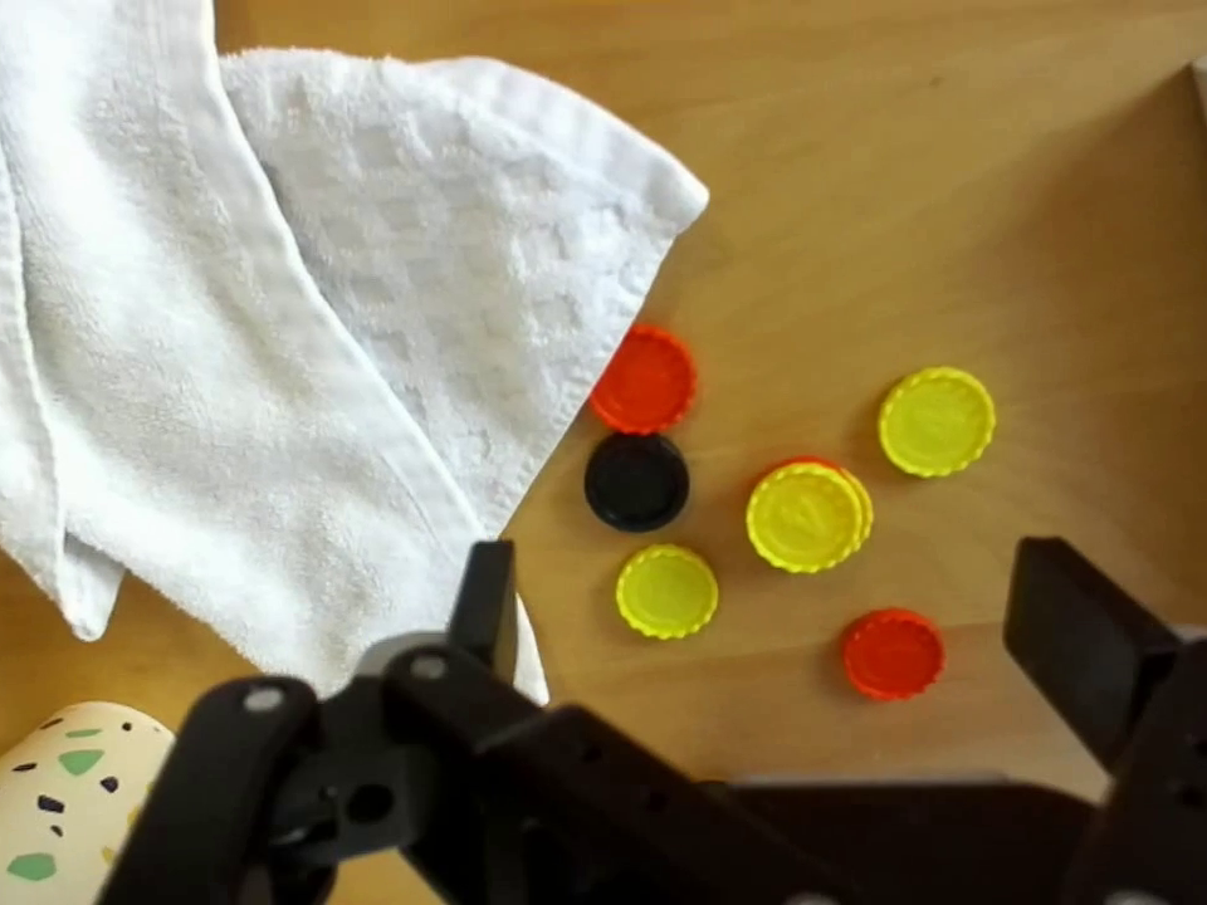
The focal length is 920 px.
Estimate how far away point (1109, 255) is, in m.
0.24
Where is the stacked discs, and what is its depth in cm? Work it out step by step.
Location: (806, 517)
Opposite edges: (809, 459), (809, 573)
Size in the image = 573 - 459 = 114 px
Actual size: about 3.4 cm
Depth = focal length * actual size / size in the image = 920 * 3.4 / 114 = 27.4 cm
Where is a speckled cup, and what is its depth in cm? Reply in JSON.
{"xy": [24, 803], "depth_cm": 29.0}
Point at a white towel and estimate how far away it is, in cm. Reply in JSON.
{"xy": [351, 253], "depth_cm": 24.6}
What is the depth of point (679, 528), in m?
0.28
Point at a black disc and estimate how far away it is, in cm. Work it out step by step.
Location: (638, 482)
Opposite edges: (583, 481), (689, 485)
Size in the image = sqrt((689 - 583)^2 + (485 - 481)^2) = 106 px
Actual size: about 3.1 cm
Depth = focal length * actual size / size in the image = 920 * 3.1 / 106 = 26.9 cm
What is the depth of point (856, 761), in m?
0.32
